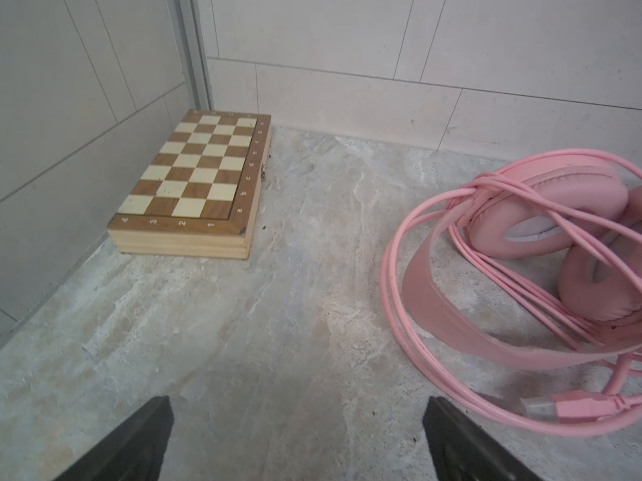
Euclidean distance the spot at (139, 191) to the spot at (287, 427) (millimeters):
237
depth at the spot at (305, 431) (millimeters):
162
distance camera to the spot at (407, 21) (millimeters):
377
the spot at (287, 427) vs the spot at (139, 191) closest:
spot at (287, 427)
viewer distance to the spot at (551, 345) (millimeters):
228
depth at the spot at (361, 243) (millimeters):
280
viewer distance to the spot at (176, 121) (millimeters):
419
